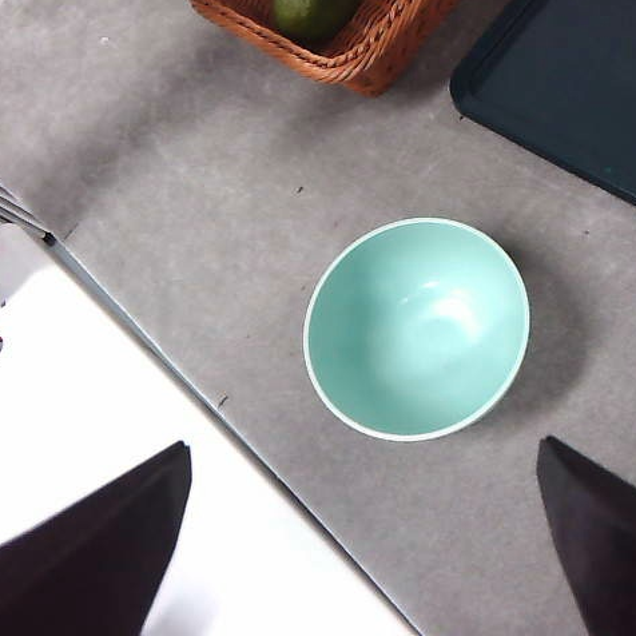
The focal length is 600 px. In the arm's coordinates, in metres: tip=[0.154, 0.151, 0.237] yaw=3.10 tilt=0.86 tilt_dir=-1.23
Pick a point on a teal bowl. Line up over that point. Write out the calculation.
Teal bowl: pixel (414, 328)
Where the gripper would land: (527, 531)
Offset right in the picture ≈ -0.054 m
Offset up in the picture ≈ 0.114 m
Picture right, in the arm's axes = (cos(yaw), sin(yaw)) = (cos(3.10), sin(3.10)) = (-0.999, 0.042)
Picture up, in the arm's axes = (-sin(yaw), cos(yaw)) = (-0.042, -0.999)
Move = offset right × picture right + offset up × picture up = -0.054 × (-0.999, 0.042) + 0.114 × (-0.042, -0.999) = (0.049, -0.116) m
Target = tip + move = (0.154, 0.151) + (0.049, -0.116) = (0.203, 0.035) m
Length of the move = √(0.049² + (-0.116)²) = 0.126 m
Already lined up (within 0.02 m)? 0.126 ≥ 0.02, so no
